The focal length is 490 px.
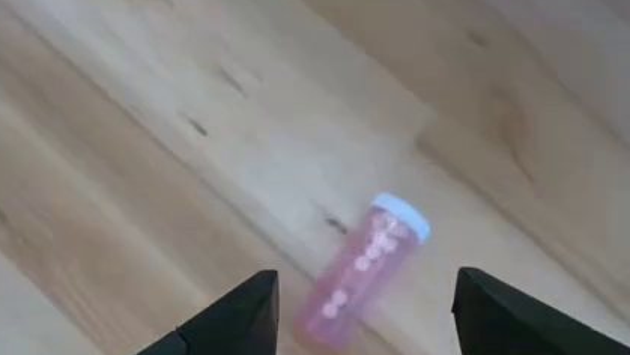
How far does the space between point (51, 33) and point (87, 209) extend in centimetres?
8.6

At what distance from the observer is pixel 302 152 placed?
21.9 centimetres

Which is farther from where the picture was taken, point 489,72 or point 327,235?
point 489,72

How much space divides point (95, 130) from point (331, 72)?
0.11 m

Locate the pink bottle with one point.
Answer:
(361,268)

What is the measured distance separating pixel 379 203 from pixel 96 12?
15.9cm

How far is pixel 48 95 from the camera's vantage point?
0.723ft

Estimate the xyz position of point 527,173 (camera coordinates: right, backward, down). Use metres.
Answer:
(0.098, -0.222, -0.002)

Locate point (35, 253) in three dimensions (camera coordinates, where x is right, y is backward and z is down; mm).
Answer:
(-117, -202, 32)

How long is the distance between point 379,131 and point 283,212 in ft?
0.19

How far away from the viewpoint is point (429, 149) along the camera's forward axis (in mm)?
223

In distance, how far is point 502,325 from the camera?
0.08 m

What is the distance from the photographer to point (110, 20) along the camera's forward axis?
0.759ft

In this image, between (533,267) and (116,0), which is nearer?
(533,267)

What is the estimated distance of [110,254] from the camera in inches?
8.01

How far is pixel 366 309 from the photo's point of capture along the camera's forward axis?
0.664ft

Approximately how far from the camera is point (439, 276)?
0.681 ft
